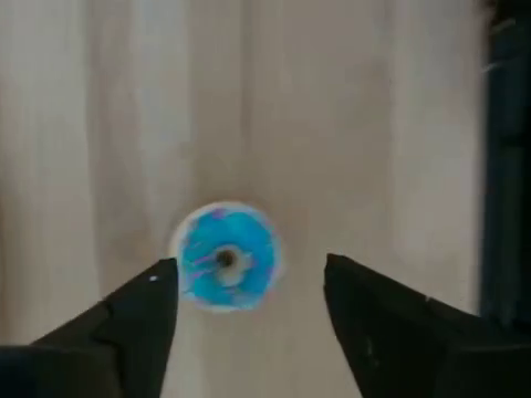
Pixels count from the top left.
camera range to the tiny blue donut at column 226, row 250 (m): 0.16
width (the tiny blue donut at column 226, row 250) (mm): 49
